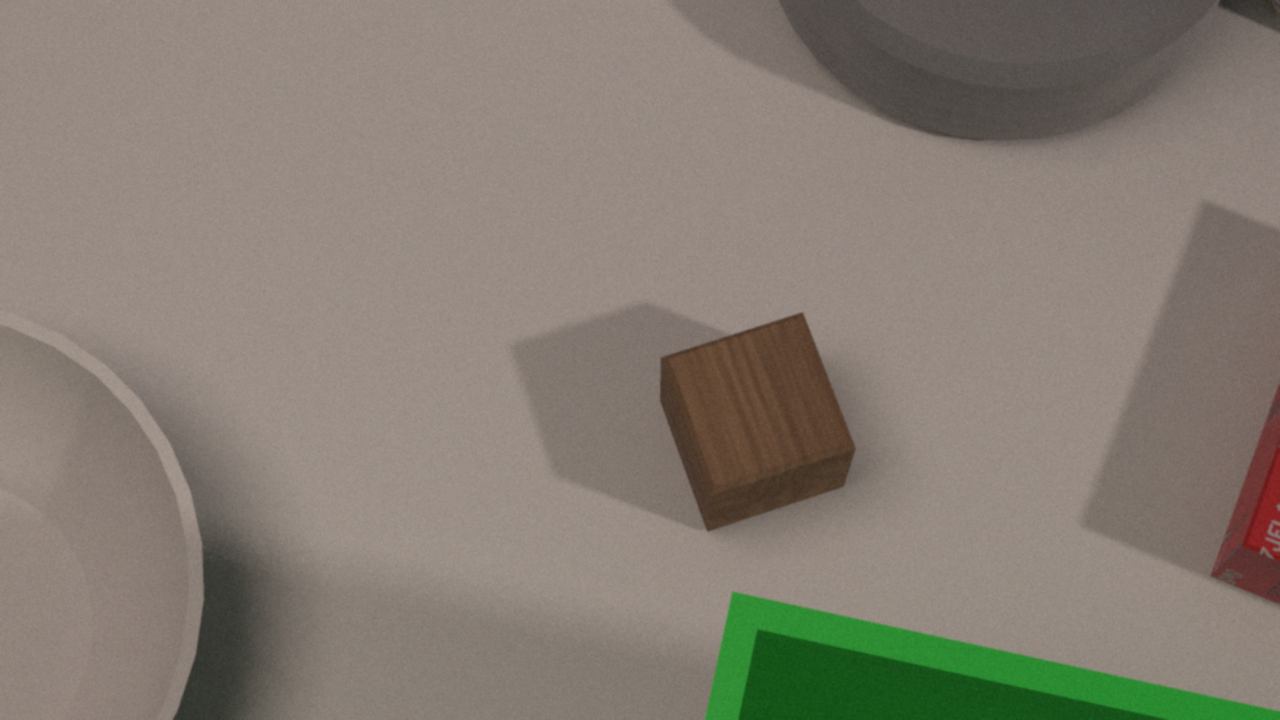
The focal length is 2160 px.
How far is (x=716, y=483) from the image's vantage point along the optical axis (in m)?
0.447

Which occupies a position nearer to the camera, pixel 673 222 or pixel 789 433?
pixel 789 433

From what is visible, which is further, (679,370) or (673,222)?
(673,222)

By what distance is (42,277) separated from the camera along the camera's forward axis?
1.631ft

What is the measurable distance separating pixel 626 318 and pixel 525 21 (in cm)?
8.0

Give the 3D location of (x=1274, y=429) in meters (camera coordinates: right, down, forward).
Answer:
(0.137, 0.015, 0.466)

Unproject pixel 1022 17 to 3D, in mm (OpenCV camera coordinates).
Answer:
(85, -76, 479)

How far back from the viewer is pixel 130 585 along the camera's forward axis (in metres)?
0.461

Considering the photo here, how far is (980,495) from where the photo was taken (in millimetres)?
479

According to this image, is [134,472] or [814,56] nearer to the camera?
[134,472]

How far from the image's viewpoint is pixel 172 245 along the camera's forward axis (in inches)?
19.67

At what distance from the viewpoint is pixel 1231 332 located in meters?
0.492

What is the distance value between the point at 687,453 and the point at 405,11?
135 millimetres

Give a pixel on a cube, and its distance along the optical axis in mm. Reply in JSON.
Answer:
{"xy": [755, 421], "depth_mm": 451}

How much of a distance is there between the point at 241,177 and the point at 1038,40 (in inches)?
7.30

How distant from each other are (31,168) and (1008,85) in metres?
0.226

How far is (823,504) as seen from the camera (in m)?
0.479

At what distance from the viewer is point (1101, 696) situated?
29.4 cm
